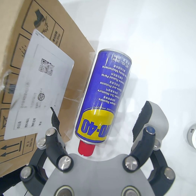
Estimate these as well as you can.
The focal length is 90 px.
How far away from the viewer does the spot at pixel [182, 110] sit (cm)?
It's 16cm away.
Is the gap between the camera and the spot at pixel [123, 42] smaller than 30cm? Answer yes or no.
Yes.
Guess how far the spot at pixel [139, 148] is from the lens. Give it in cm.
Estimated at 6cm.
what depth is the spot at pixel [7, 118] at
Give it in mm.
103mm, roughly.
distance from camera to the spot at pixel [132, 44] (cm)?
I'd say 20cm.
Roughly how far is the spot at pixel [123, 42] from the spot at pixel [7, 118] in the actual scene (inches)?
Around 10in.
